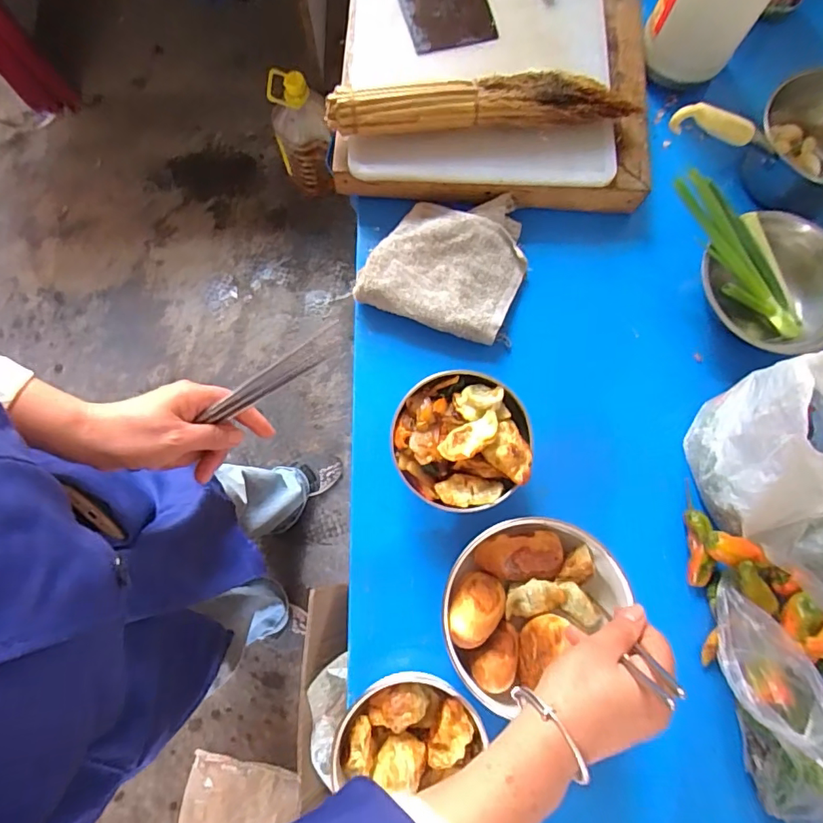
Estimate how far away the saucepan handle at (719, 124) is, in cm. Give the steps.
Opposite edges: (668, 125), (771, 149)
Actual size across the line of sight ≈ 11.1 cm
Size in pixels = √((771 - 668)² + (149 - 125)²) = 106 px
Focal length ≈ 490 px
Depth = focal length × actual size / size in pixels = 490 × 11.1 / 106 = 51.3 cm
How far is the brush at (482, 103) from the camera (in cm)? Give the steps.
Opposite edges: (326, 121), (630, 101)
Actual size across the line of sight ≈ 35.4 cm
Size in pixels = √((630 - 326)² + (121 - 101)²) = 305 px
Depth = focal length × actual size / size in pixels = 490 × 35.4 / 305 = 56.9 cm
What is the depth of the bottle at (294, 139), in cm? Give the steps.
Opposite edges: (290, 70), (314, 195)
Actual size across the line of sight ≈ 34.7 cm
Size in pixels = √((314 - 290)² + (195 - 70)²) = 127 px
Depth = focal length × actual size / size in pixels = 490 × 34.7 / 127 = 133.9 cm
